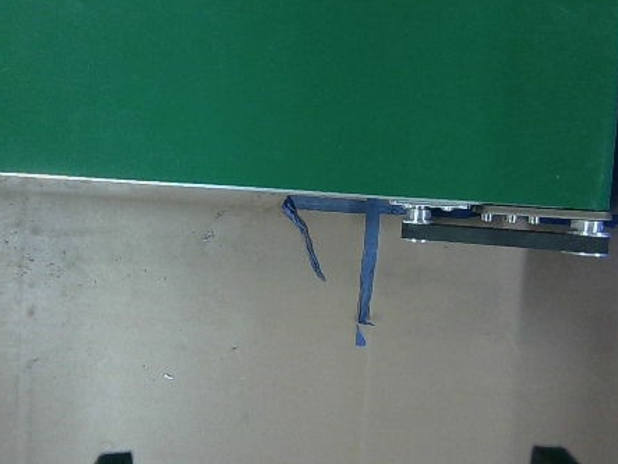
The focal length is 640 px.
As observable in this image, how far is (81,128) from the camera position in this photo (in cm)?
38.9

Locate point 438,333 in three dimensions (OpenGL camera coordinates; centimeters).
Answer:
(9.5, -7.4, -47.6)

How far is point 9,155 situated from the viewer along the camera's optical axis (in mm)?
388

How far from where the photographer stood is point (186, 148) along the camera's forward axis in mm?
391

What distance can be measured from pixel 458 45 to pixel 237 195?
0.182 metres

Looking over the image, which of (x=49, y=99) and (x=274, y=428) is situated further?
(x=274, y=428)

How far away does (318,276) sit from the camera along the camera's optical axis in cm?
47.1

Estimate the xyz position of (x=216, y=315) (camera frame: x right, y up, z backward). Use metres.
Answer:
(-0.068, -0.062, -0.473)

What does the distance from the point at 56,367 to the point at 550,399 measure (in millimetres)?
365

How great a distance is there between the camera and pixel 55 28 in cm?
38.6

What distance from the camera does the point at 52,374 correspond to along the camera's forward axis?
1.554 feet

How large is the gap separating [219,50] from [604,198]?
25.0 cm

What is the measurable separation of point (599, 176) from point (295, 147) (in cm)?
18.5

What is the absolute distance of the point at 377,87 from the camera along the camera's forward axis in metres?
0.392

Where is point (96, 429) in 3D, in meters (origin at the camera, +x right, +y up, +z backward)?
(-0.158, -0.148, -0.477)

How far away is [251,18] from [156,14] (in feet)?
0.189

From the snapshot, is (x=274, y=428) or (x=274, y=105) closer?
(x=274, y=105)

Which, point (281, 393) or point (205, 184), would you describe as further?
point (281, 393)

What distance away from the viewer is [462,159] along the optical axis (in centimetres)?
39.5

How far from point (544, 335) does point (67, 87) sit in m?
0.369

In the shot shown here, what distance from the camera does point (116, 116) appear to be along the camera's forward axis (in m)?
0.390
